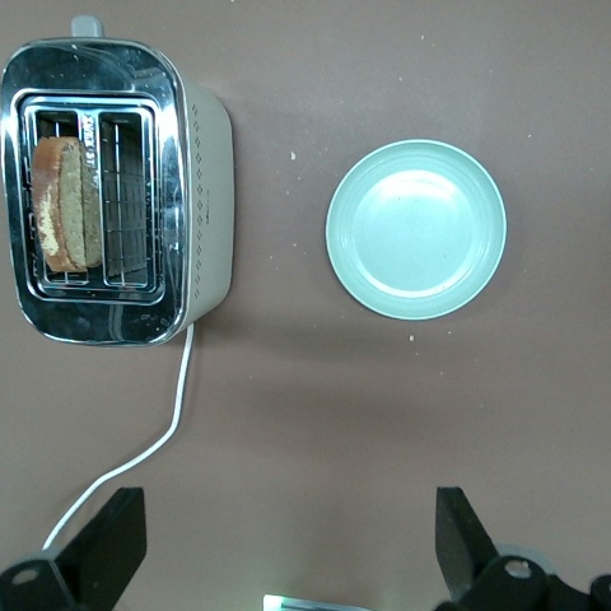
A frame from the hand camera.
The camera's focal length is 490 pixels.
Which vertical rule-of-thirds line is the mint-green plate located at <416, 217> nearer to: right or left?
Answer: right
Which edge of the photo, right or left, is the toaster nearer to?
Answer: left
